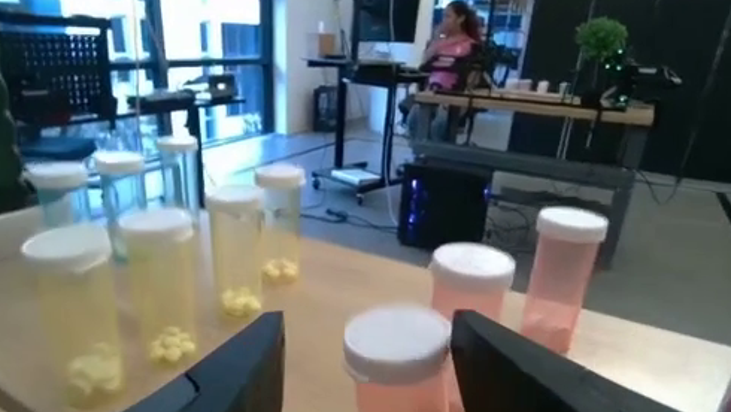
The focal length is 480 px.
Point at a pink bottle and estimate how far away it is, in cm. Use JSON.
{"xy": [570, 229], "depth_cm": 19.4}
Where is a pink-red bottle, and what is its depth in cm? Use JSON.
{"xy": [472, 269], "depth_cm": 15.2}
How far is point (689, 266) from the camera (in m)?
2.70
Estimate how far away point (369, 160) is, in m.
4.05
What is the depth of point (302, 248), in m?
0.32
